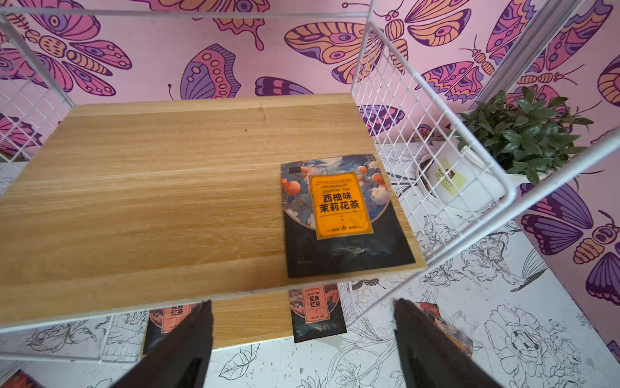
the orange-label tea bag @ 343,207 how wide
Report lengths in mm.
Probably around 38 mm.
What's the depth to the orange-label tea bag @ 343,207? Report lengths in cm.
15.7 cm.
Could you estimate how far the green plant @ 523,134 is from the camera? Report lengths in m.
It's 0.323 m away.
